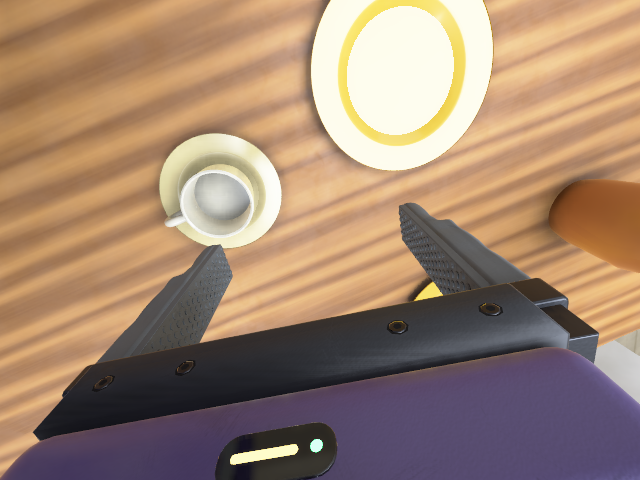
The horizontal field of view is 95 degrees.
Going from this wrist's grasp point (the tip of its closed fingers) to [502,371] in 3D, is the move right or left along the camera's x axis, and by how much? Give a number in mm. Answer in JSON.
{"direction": "right", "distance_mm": 36}

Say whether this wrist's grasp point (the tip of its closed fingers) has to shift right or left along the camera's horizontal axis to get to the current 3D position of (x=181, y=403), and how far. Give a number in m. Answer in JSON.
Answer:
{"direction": "left", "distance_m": 0.023}

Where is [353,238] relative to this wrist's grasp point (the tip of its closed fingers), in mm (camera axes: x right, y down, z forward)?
(62, -4, 319)

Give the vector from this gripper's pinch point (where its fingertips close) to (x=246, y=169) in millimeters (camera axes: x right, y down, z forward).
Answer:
(-101, -103, 240)

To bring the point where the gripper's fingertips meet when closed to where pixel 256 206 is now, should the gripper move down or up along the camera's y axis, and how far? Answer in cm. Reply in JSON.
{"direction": "up", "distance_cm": 5.2}

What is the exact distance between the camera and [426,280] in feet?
1.861

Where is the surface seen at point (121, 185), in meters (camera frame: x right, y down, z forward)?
(-0.275, -0.076, 0.410)

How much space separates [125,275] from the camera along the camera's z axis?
461 mm

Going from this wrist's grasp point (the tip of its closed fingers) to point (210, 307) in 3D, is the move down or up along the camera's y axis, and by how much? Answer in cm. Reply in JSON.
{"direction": "down", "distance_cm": 3.4}

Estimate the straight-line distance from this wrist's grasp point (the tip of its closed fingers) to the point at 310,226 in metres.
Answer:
0.298

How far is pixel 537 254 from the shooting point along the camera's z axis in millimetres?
591

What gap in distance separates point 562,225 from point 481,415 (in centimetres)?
63.4

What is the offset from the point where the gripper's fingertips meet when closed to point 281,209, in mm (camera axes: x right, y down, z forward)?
(-56, -49, 278)

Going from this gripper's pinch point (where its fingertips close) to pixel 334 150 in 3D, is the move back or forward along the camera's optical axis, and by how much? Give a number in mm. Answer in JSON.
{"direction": "forward", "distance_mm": 257}

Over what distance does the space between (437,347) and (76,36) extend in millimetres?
488

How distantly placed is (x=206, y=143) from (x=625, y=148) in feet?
2.344

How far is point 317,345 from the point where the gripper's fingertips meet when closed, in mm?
121

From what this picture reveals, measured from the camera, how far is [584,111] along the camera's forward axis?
48.9 cm

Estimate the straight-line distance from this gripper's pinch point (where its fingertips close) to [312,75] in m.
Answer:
0.292

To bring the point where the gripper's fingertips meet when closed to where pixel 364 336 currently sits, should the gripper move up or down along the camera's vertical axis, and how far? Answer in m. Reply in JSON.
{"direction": "down", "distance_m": 0.020}
